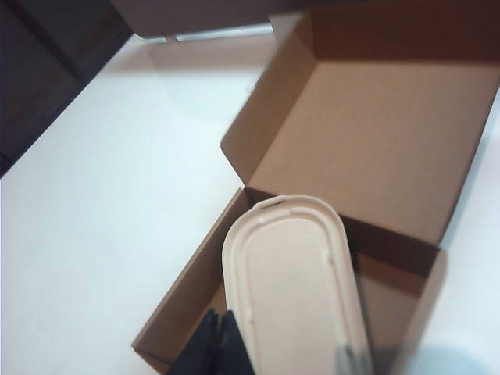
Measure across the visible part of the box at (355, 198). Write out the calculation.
Real size ≈ 20.8 cm
Edge pixels: (222, 140), (441, 236)
Size in pixels = sqrt((441 - 222)^2 + (236 - 140)^2) = 239 px
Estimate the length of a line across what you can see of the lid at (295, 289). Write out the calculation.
Real size ≈ 12.0 cm
Edge pixels: (227, 304), (354, 278)
Size in pixels = sqrt((354 - 227)^2 + (304 - 278)^2) = 130 px
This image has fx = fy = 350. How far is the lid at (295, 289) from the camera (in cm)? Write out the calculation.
Distance from the camera = focal length * real size / size in pixels = 350 * 12.0 / 130 = 32.3 cm
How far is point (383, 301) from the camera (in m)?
0.315
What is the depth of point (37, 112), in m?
0.996
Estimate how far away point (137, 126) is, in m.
0.674
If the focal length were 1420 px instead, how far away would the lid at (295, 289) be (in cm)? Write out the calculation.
Distance from the camera = focal length * real size / size in pixels = 1420 * 12.0 / 130 = 131.1 cm
